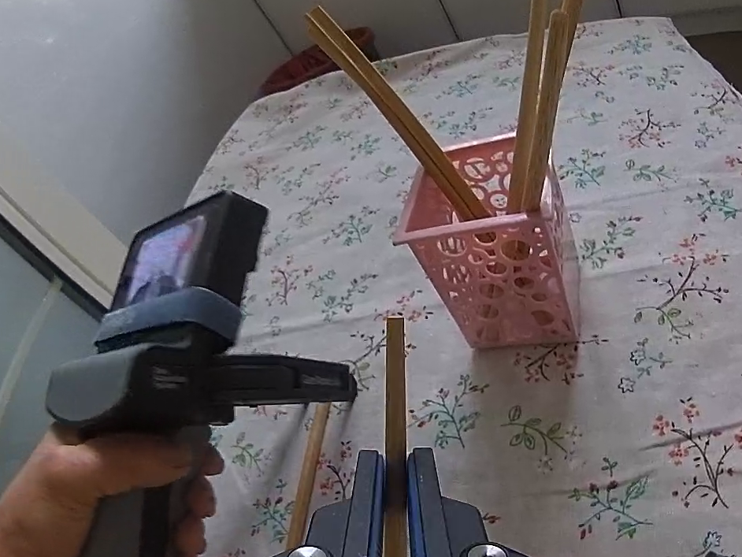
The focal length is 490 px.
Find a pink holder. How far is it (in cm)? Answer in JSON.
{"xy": [506, 274], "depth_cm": 23.0}
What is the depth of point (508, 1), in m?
0.888
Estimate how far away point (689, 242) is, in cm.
26.4
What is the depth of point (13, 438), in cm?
31.8
